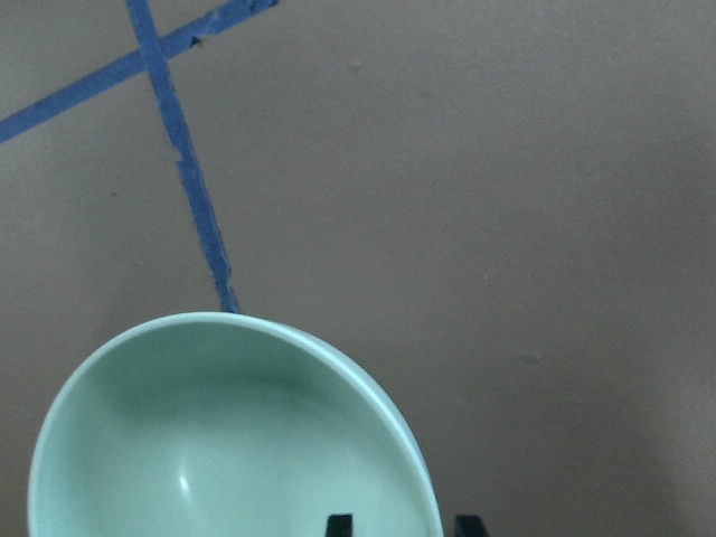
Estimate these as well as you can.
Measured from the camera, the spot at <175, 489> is twenty centimetres away.
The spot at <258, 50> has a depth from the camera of twenty-one centimetres.
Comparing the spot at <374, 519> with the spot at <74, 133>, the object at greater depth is the spot at <74, 133>.
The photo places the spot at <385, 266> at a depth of twenty centimetres.
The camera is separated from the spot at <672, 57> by seventeen centimetres.
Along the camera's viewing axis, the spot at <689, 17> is seventeen centimetres out.
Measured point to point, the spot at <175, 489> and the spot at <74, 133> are sixteen centimetres apart.
